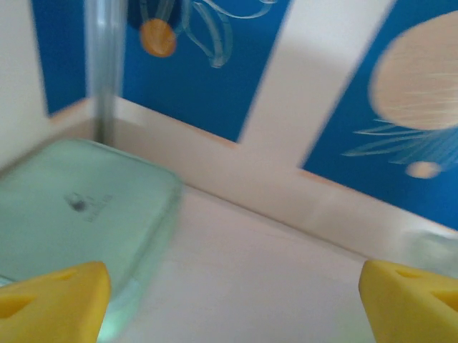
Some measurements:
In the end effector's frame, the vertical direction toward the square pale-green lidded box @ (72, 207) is down.
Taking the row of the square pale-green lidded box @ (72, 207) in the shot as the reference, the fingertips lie below it.
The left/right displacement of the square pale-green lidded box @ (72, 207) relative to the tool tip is 21 cm to the left.
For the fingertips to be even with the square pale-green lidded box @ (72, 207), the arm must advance 24 cm.
